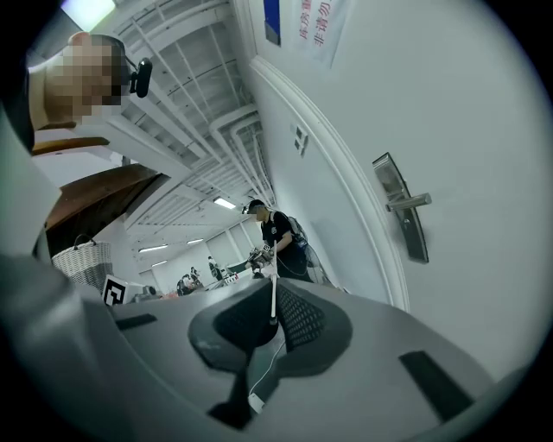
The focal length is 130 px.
### What is the distance between the camera and the point at (324, 107) (centimeters)? Return JSON.
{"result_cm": 38.2}

### Measure how far the point at (349, 108) and the point at (212, 186) are from each other. (in centimeters) Return JSON.
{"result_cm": 290.7}

### Of the two, the point at (306, 217) and the point at (212, 186), which is closest to the camera? Return JSON.
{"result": "point at (306, 217)"}

### Please verify whether the lens is less than 20 cm from the point at (352, 167). Return JSON.
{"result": false}

